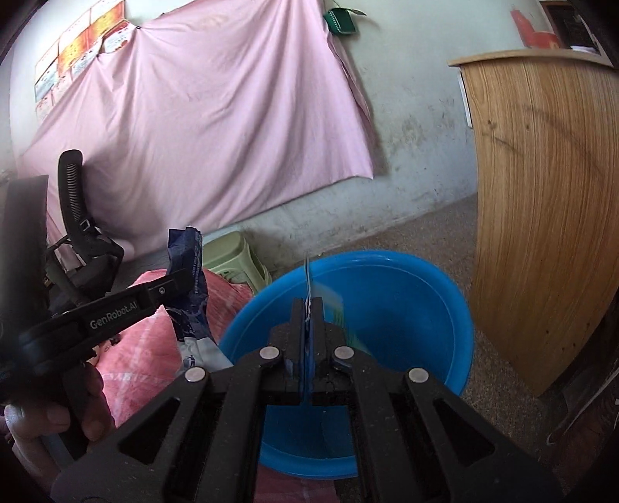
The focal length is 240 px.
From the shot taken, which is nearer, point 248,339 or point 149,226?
point 248,339

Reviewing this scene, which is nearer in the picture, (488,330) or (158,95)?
(488,330)

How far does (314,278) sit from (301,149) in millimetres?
777

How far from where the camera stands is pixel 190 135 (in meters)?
0.84

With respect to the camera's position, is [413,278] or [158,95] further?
[158,95]

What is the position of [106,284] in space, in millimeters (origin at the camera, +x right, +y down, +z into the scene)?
(-816, 154, 709)

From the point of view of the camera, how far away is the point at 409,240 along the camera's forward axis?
107.4cm

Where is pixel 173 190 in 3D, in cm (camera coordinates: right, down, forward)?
(-58.5, -24.9, 91.8)

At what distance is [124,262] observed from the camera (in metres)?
1.04

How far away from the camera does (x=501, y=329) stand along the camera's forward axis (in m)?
0.44

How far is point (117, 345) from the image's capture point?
0.20 metres

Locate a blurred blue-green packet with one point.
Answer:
(329, 300)

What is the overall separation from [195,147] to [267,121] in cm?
31.9

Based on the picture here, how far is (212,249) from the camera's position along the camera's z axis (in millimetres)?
952

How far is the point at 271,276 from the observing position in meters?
1.11

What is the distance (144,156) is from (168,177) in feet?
0.54

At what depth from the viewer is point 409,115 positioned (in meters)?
0.96

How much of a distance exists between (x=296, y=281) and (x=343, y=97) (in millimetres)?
845
